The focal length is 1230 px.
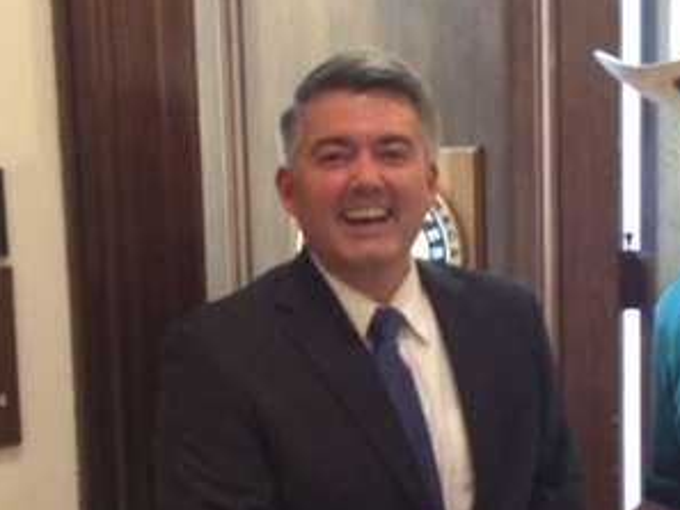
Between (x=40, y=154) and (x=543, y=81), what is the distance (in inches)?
39.2

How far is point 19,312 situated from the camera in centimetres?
134

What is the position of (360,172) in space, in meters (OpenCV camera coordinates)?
(0.02, -0.08, 1.27)

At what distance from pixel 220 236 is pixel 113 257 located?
1075 mm

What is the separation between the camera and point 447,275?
139 cm

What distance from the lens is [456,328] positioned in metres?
1.35

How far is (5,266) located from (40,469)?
224mm

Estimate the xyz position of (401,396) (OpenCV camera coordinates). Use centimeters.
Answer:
(6, 15, 128)

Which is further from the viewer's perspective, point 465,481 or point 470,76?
point 470,76

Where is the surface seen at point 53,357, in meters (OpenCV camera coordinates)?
(-0.30, 0.11, 1.37)

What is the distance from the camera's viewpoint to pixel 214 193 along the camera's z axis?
2415 mm

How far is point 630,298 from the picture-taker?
2.06m

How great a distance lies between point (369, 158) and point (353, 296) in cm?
15

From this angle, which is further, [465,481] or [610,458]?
[610,458]

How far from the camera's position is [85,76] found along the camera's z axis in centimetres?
135

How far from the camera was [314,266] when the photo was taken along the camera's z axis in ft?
4.33

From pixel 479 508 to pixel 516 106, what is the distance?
0.98 m

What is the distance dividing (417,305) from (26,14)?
0.51m

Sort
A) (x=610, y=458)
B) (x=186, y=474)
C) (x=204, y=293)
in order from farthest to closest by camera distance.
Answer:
(x=610, y=458) → (x=204, y=293) → (x=186, y=474)

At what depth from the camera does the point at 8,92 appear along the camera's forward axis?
1326mm

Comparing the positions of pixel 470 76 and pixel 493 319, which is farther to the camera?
pixel 470 76

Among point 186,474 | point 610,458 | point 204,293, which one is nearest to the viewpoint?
point 186,474

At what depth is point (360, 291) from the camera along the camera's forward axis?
131cm
